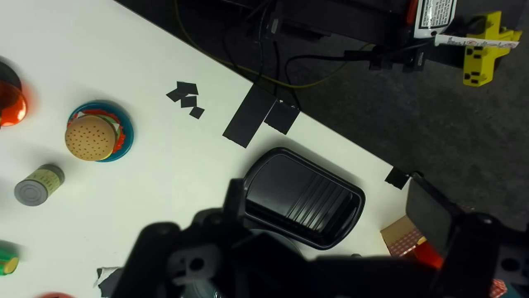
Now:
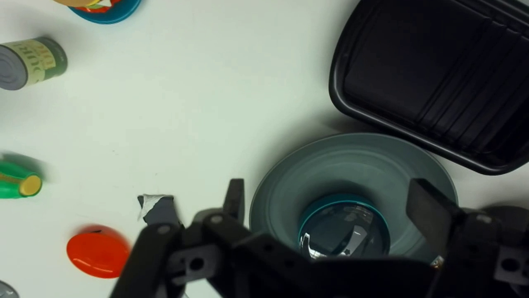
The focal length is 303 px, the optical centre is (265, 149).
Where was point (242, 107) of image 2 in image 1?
[183, 209]
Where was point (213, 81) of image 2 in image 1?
[166, 194]
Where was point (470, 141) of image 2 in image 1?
[313, 229]
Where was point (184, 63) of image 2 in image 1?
[149, 184]
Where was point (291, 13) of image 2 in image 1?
[217, 161]
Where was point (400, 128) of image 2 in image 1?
[275, 225]
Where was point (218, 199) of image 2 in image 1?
hidden
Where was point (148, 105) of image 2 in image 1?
[119, 207]
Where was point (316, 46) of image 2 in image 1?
[230, 178]
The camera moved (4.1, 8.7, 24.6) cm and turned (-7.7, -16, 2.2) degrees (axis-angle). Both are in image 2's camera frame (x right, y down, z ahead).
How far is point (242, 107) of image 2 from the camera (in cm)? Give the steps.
In image 1: (183, 209)
Lens distortion: small
Corrected for the turn = (183, 209) rotated by (7.7, 16, -2.2) degrees = (272, 167)
Shift in y = 167 - 107 = 60 px
Pixels from centre = 167 - 149 = 18 px
Depth = (focal length * move down - pixels from centre * move ahead) / shift = (303 * 8.7 - 18 * 24.6) / 60 = (2636.1 - 442.8) / 60 = 2193.3 / 60 = 36.6 cm
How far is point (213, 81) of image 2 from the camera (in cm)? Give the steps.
In image 1: (166, 194)
Lens distortion: small
Corrected for the turn = (166, 194) rotated by (7.7, 16, -2.2) degrees = (255, 154)
Shift in y = 154 - 81 = 73 px
Pixels from centre = 154 - 149 = 5 px
Depth = (focal length * move down - pixels from centre * move ahead) / shift = (303 * 8.7 - 5 * 24.6) / 73 = (2636.1 - 123) / 73 = 2513.1 / 73 = 34.4 cm
